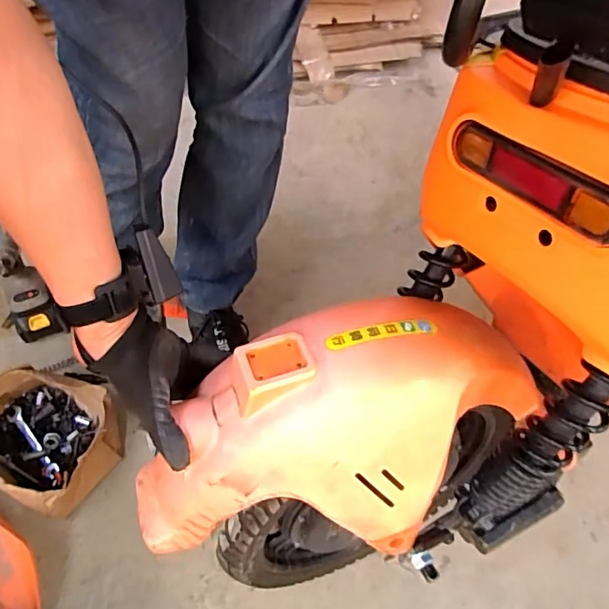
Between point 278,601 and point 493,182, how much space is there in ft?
1.97

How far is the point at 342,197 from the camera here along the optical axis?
1.09 meters

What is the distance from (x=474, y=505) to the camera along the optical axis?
515mm

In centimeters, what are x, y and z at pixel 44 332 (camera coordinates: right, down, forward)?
(-43.8, 4.6, 76.8)

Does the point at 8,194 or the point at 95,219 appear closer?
the point at 8,194

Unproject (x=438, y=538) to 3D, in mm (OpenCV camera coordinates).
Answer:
(124, 226, 493)

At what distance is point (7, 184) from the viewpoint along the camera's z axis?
306 mm

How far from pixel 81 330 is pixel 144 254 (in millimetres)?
83

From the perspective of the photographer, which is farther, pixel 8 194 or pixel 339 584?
pixel 339 584

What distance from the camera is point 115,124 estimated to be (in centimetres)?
47.5

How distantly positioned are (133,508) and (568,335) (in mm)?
608

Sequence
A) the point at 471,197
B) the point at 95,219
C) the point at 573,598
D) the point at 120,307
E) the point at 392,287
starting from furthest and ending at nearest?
the point at 392,287 > the point at 573,598 > the point at 471,197 > the point at 120,307 > the point at 95,219

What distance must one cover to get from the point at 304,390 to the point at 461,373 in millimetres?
140

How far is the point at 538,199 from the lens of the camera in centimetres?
37.0

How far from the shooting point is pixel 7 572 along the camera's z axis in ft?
2.00

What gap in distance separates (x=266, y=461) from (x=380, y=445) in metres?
0.10

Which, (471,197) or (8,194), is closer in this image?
(8,194)

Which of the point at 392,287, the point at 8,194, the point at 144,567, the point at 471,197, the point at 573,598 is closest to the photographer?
the point at 8,194

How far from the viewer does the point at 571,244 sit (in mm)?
364

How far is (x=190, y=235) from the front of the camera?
71.3cm

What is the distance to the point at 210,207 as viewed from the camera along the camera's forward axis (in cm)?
69.2

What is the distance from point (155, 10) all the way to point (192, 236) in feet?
1.10

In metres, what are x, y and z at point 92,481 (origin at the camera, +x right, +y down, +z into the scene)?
(-0.318, 0.262, 0.685)
